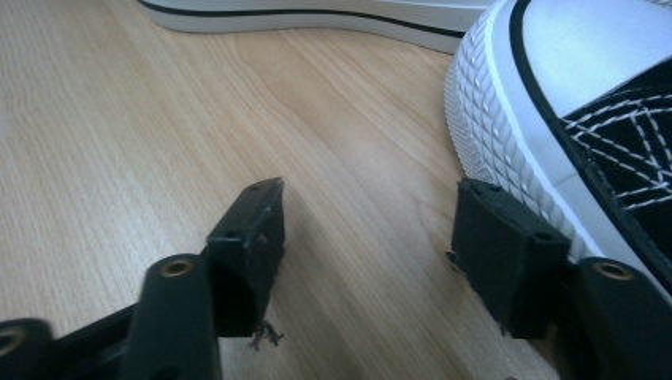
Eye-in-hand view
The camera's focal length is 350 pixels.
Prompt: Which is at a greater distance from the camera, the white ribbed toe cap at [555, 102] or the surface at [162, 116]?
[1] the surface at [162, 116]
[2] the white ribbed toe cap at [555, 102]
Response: [1] the surface at [162, 116]

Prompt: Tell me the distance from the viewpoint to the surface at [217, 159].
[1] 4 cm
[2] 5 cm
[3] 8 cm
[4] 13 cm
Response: [4] 13 cm

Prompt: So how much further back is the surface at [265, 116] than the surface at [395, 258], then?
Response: 3 cm

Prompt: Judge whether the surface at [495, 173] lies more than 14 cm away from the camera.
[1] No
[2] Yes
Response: [1] No

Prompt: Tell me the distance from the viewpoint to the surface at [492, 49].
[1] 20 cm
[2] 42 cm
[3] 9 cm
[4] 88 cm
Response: [3] 9 cm

